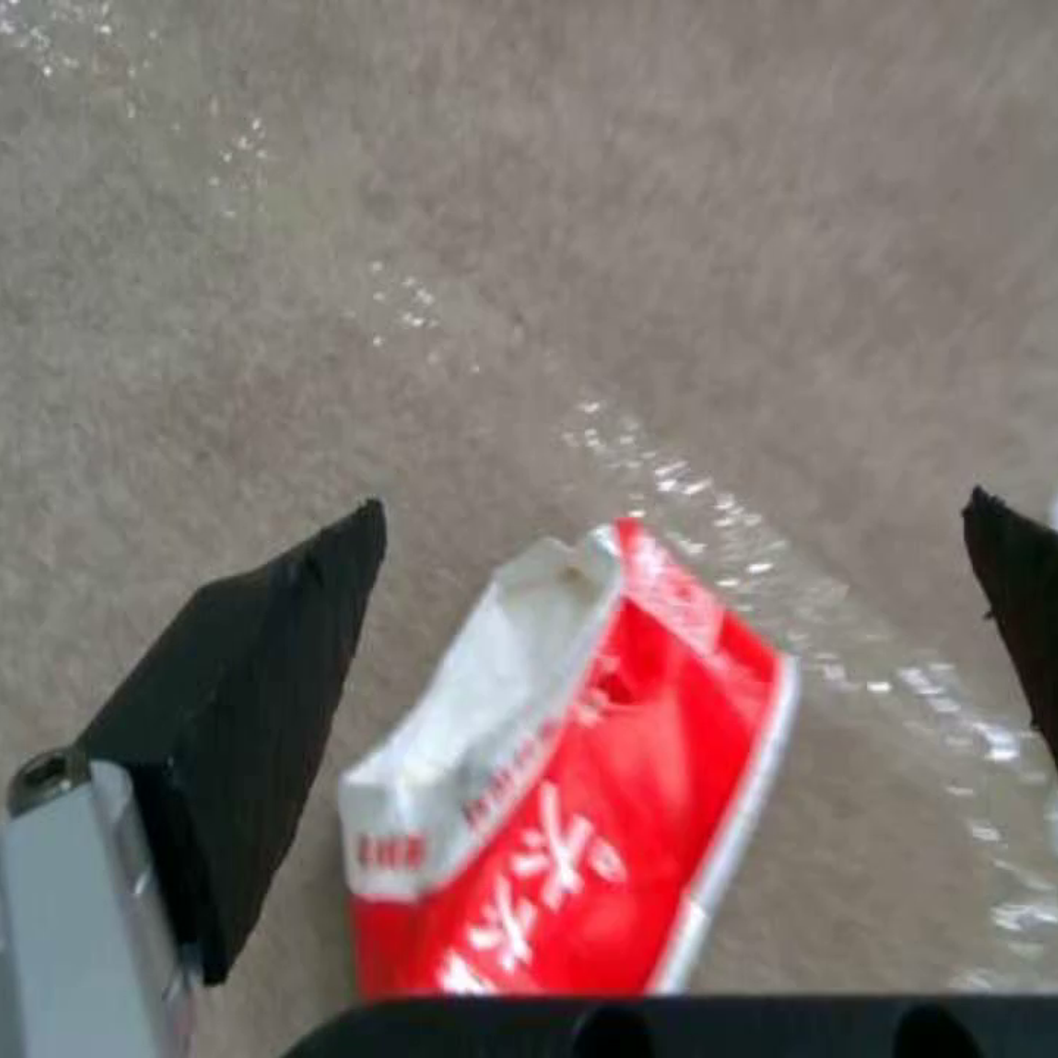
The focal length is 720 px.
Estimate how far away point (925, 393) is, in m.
0.309
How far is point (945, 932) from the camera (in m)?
0.233
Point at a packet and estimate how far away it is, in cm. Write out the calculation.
Location: (576, 795)
Edge pixels: (405, 717), (738, 862)
Apparent span = √((738 - 405)² + (862 - 717)²) = 363 px
Real span ≈ 10.6 cm
Depth = focal length · real span / apparent span = 720 · 10.6 / 363 = 21.0 cm
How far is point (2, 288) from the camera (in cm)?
25.0
